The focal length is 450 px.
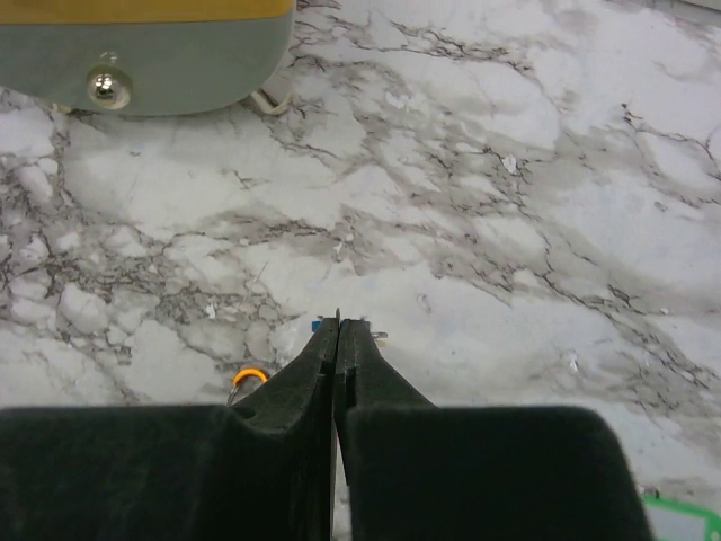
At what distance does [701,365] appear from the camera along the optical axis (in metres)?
0.24

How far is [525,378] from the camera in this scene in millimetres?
243

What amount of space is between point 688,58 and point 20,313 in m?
0.46

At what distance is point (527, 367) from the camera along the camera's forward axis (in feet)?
0.80

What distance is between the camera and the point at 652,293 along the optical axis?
0.814 ft

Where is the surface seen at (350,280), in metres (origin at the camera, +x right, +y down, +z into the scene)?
(-0.007, 0.004, 0.265)

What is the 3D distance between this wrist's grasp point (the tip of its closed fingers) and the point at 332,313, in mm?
112

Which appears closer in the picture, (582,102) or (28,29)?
(28,29)

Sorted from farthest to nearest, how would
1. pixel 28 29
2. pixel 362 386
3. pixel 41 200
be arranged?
pixel 41 200 → pixel 28 29 → pixel 362 386

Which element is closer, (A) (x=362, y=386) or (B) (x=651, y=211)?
(A) (x=362, y=386)

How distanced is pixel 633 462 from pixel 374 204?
0.20 m

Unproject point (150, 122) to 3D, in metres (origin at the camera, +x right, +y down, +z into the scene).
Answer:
(-0.148, -0.105, 0.306)

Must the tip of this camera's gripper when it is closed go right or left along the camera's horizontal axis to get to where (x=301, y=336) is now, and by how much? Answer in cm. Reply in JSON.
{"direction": "left", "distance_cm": 2.9}

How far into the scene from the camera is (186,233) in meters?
0.28

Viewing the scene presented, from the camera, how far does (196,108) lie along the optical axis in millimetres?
276

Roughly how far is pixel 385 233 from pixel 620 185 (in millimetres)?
145

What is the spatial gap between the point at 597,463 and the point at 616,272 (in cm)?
25.7

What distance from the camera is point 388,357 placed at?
252mm

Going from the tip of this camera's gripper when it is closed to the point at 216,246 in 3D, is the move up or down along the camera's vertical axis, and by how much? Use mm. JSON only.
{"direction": "up", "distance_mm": 35}

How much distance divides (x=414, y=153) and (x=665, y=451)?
216mm

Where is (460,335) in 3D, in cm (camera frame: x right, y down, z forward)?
(5.5, 3.5, 25.2)

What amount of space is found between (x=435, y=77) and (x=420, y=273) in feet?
0.45

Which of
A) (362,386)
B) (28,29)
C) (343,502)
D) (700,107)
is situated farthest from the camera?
(700,107)

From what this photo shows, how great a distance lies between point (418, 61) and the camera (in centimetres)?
30.1

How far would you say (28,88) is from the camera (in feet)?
0.87

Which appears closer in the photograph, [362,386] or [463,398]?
[362,386]

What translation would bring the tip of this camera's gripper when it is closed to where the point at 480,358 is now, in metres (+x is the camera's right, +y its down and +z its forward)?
(0.073, 0.030, 0.098)
